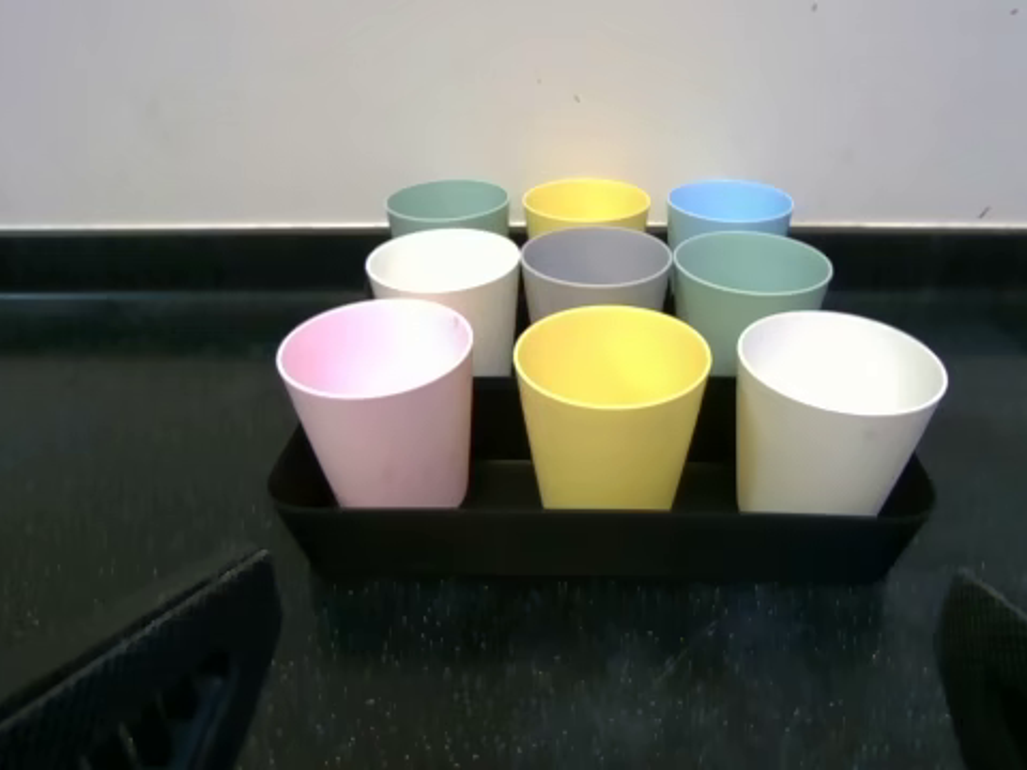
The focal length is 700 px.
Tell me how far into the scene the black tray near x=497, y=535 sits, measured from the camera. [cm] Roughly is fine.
Somewhere near 27 cm.
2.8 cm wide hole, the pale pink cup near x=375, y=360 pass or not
no
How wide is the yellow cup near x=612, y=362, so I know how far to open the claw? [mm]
About 66 mm, judging by the image.
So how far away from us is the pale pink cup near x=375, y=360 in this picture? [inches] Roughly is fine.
Its depth is about 12 in.
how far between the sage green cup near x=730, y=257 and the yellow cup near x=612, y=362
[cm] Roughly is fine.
They're about 12 cm apart.
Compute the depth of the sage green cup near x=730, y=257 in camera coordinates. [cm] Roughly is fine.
Around 39 cm.
